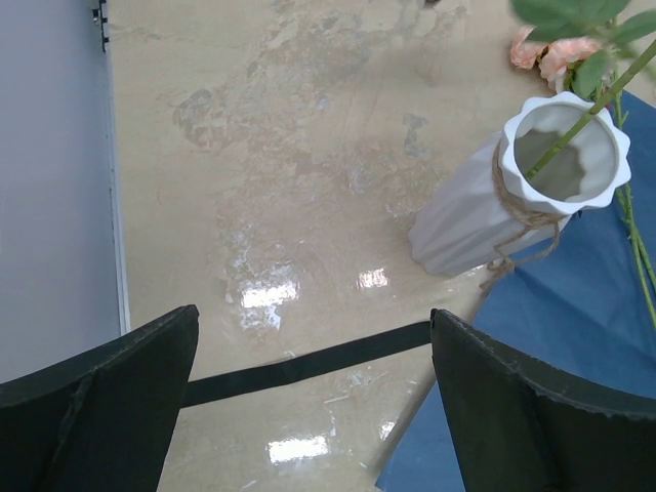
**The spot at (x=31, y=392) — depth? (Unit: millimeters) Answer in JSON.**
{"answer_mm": 72}

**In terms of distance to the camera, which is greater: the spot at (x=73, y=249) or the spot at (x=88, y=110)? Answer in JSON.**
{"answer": "spot at (x=88, y=110)"}

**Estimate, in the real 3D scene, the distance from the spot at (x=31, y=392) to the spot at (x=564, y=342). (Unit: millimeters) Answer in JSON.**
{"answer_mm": 469}

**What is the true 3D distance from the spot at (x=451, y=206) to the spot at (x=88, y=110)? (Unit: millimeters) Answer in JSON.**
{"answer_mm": 437}

